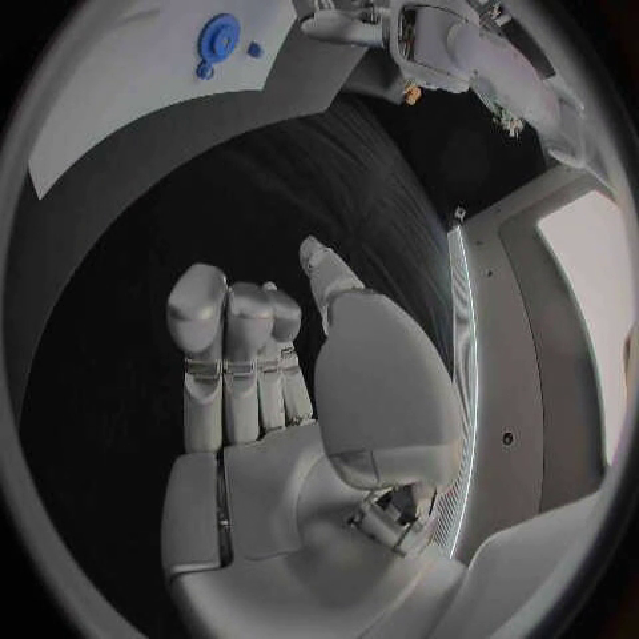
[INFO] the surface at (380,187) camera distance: 1265 millimeters
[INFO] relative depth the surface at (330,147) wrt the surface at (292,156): 215 millimeters
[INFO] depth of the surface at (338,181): 962 millimeters
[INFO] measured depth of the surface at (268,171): 691 millimeters
